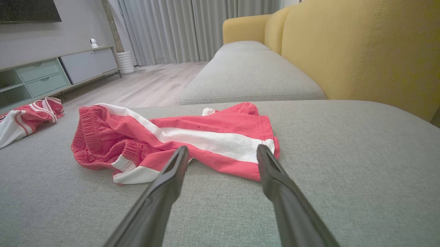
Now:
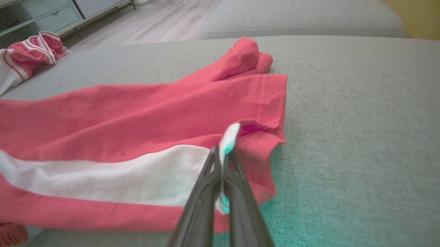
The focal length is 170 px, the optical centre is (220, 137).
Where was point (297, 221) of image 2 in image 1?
[233, 202]
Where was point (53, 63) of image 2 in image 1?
[55, 121]
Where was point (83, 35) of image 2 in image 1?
[68, 98]
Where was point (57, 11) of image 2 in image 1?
[47, 77]
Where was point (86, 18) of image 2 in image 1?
[74, 84]
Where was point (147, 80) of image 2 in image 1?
hidden
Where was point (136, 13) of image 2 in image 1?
[121, 81]
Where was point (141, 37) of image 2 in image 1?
[125, 100]
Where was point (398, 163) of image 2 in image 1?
[290, 168]
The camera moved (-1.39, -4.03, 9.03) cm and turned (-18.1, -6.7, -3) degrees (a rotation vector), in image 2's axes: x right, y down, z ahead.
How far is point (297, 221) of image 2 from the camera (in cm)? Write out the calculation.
Match in image 1: (233, 202)
Lens distortion: small
Corrected for the turn = (233, 202) rotated by (18.1, 6.7, 3) degrees = (250, 147)
Shift in y = 147 - 221 = -74 px
Pixels from centre = 147 - 137 = 10 px
Depth = (focal length × move down - pixels from centre × move ahead) / shift = (170 × (-4.03) - 10 × 9.03) / (-74) = (-685.1 - 90.3) / (-74) = -775.4 / (-74) = 10.5 cm
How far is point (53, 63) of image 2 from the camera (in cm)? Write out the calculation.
Match in image 1: (55, 121)
Lens distortion: too large to triangulate
Depth ≈ 35.6 cm
